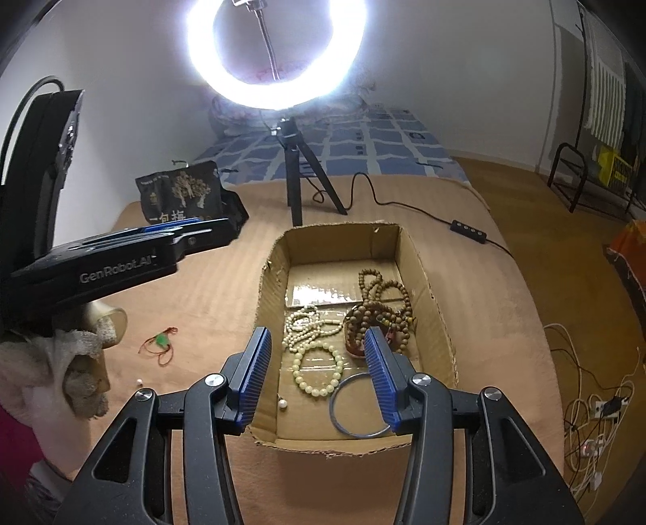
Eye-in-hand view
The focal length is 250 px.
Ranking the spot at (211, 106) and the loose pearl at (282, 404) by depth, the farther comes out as the spot at (211, 106).
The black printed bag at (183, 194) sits 398 mm from the camera.
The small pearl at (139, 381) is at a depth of 246 mm.
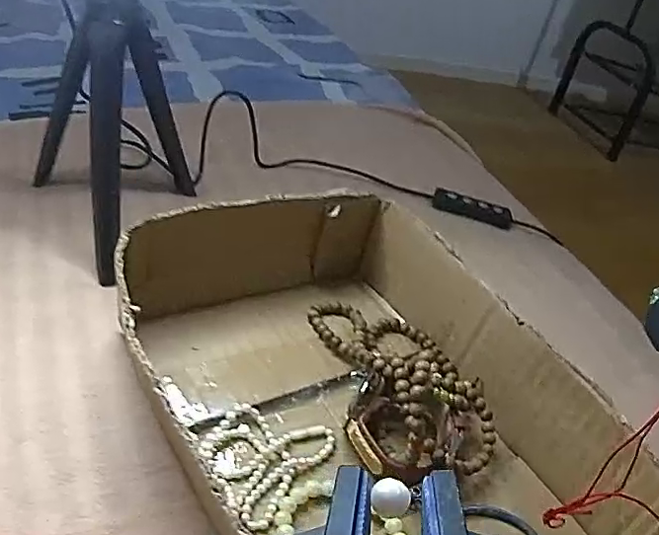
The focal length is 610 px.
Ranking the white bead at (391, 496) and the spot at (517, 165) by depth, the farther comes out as the spot at (517, 165).
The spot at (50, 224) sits 390 mm from the camera.
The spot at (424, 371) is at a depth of 289 mm.
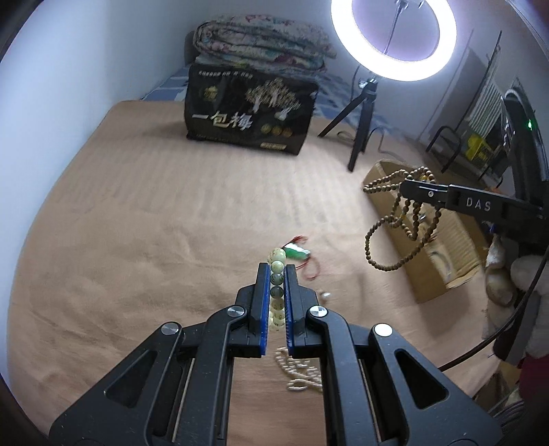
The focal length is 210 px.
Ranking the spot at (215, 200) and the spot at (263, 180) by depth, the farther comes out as the spot at (263, 180).
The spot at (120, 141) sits 328 mm from the camera.
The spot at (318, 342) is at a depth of 63 mm.
